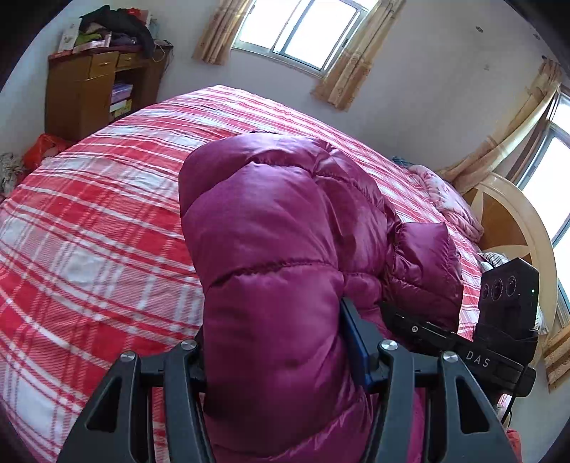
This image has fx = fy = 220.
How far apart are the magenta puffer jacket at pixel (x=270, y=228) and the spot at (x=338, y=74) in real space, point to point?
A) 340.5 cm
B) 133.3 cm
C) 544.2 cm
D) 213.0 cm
D

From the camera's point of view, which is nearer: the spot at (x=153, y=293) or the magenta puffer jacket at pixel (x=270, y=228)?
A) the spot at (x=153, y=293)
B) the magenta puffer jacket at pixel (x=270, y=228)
B

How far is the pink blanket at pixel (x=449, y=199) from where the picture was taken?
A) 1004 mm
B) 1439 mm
A

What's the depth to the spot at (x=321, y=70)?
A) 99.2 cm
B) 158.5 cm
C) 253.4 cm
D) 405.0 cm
B

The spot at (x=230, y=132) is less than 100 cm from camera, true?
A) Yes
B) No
A

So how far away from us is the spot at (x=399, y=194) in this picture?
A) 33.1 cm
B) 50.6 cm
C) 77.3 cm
C

